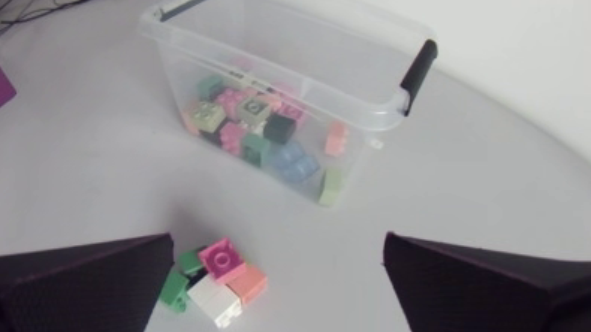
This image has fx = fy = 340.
Query: distance camera the spot at (171, 310)
No need to be exact.
Result: Roughly 297 mm
Query: Judging from the image, how far is the spot at (74, 166) from the spot at (368, 202)? No need to be exact.
Result: Roughly 389 mm
Query: Range to the spot at (473, 123)? No need to be exact.
Result: Roughly 517 mm
Query: Give me the range from the camera to the spot at (127, 207). No need to be exact.
Result: Roughly 365 mm
Query: The spot at (536, 21) and the spot at (171, 310): distance? No need to be exact.
Result: Roughly 673 mm
Query: So how far away from us is the spot at (536, 21) in this picture? No need to be exact.
Result: Roughly 435 mm
Query: From the spot at (127, 207), how far is the spot at (437, 307)? No need to be exact.
Result: Roughly 374 mm
Query: I need to know which is nearer the camera, the spot at (437, 307) or the spot at (368, 202).
Result: The spot at (437, 307)
